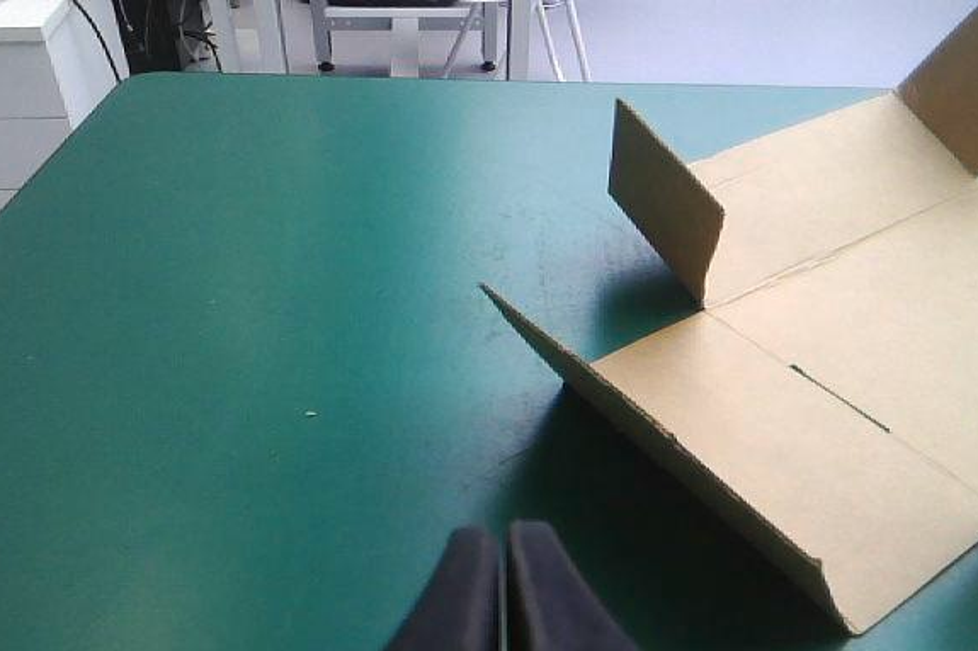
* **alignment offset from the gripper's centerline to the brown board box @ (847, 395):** Right by 17.6 cm and down by 8.9 cm.
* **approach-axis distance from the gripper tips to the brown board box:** 28.1 cm.
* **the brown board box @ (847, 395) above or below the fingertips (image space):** Above.
